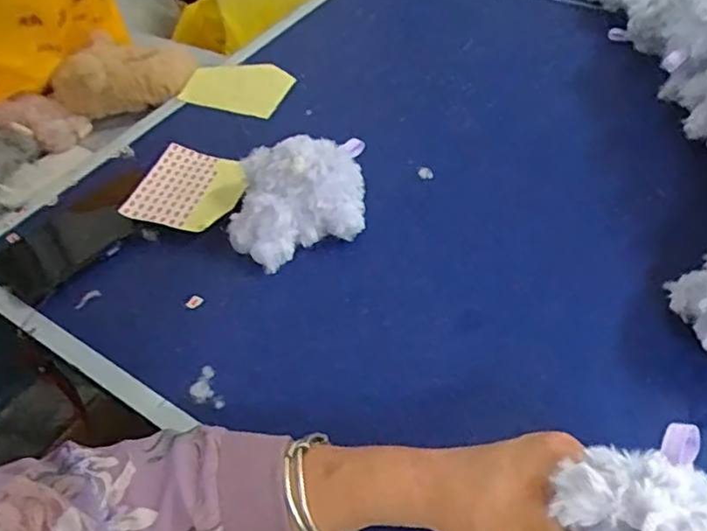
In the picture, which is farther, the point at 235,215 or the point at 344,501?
the point at 235,215

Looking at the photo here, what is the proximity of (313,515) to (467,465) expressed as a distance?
0.095m

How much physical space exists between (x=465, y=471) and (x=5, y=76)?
641 mm

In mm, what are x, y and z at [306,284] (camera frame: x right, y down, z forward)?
(-41, 17, 538)

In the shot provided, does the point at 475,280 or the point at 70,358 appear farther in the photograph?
the point at 475,280

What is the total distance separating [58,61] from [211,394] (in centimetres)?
43.8

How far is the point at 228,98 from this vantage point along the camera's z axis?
698 mm

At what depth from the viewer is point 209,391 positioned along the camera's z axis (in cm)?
46.7

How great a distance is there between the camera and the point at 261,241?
0.536 metres

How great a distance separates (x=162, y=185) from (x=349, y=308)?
227mm

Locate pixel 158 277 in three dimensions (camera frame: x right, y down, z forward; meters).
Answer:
(-0.170, 0.011, 0.542)

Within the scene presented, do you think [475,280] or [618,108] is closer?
[475,280]

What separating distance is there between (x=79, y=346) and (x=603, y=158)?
1.709 feet

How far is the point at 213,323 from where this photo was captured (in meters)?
0.517

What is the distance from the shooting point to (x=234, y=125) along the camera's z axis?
2.288ft

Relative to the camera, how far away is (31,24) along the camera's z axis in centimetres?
61.8

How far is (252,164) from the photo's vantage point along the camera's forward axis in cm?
56.3

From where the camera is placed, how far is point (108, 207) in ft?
1.894

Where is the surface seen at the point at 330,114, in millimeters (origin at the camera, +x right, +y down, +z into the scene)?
(-25, -169, 692)

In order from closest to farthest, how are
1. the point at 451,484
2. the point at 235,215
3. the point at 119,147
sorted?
the point at 451,484 < the point at 235,215 < the point at 119,147

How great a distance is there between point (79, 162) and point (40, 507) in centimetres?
43.9

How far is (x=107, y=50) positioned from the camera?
0.698 meters

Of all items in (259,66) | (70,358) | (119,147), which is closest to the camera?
(70,358)
